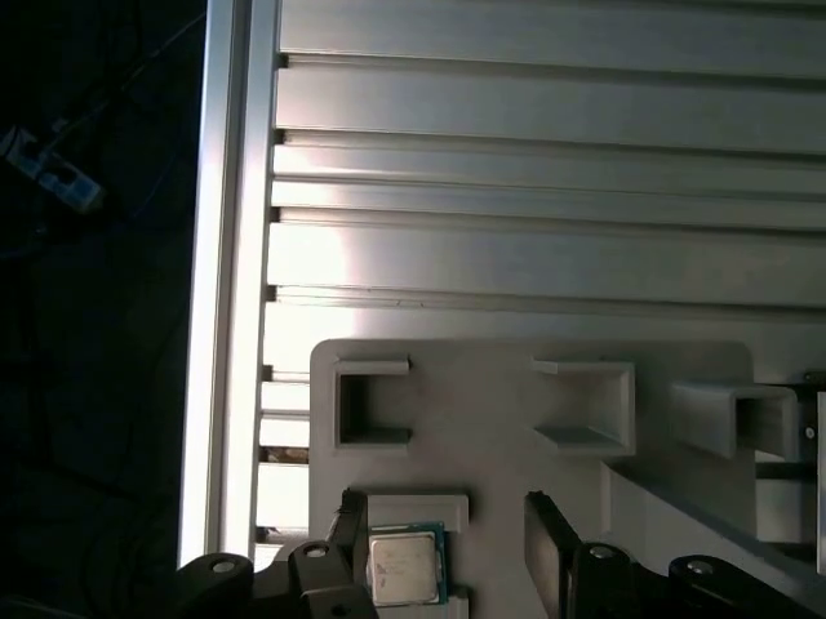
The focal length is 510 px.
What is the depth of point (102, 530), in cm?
105.3
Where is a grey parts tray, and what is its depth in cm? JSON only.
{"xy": [471, 424], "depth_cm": 24.6}
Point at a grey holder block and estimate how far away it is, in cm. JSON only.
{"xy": [718, 418], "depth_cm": 21.5}
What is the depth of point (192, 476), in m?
0.248
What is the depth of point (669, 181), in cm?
25.9
